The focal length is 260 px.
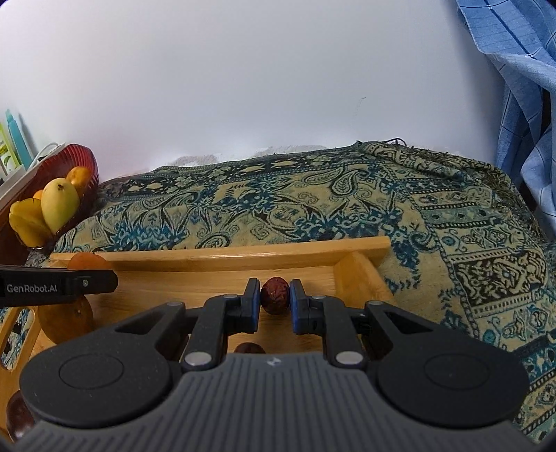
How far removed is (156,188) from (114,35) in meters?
0.341

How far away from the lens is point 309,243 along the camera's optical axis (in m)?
0.191

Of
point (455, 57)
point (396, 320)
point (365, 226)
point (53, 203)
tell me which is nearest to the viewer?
point (396, 320)

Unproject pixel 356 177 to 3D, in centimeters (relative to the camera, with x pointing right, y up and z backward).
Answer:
(10.1, 5.6, -30.9)

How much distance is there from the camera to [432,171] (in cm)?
28.5

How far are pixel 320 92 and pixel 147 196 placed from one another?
329 millimetres

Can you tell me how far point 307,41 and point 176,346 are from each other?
0.439 meters

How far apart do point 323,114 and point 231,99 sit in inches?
6.50

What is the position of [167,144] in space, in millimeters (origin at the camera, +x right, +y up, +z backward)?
(-224, 161, -489)

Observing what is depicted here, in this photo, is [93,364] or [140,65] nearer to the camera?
[93,364]

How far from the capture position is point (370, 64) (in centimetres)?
35.5

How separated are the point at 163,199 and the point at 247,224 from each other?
0.474 ft

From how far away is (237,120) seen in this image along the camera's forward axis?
1.464 feet

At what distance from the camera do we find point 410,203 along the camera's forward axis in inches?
9.84

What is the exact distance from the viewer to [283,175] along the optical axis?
343 mm

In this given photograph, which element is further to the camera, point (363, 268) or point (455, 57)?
point (455, 57)

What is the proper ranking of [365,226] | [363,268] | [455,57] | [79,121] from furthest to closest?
[79,121]
[455,57]
[365,226]
[363,268]

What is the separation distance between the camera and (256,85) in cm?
40.4

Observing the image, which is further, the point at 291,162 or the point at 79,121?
the point at 79,121

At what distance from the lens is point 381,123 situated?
0.419 m

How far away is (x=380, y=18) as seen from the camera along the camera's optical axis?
0.298 metres

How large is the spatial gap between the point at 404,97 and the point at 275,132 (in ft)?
0.812

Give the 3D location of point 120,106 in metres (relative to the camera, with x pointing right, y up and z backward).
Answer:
(-0.329, 0.245, -0.438)
